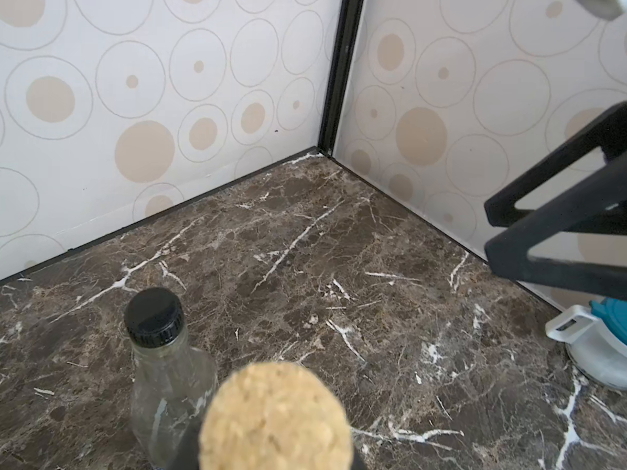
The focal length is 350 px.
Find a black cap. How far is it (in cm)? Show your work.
Location: (155, 318)
Edge pixels: (125, 325), (182, 309)
Apparent size = √((182 - 125)² + (325 - 309)²) = 59 px
Actual size ≈ 2.8 cm
Depth = focal length × actual size / apparent size = 350 × 2.8 / 59 = 16.6 cm
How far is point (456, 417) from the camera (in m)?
0.414
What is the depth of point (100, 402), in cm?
40.9
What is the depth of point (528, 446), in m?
0.396
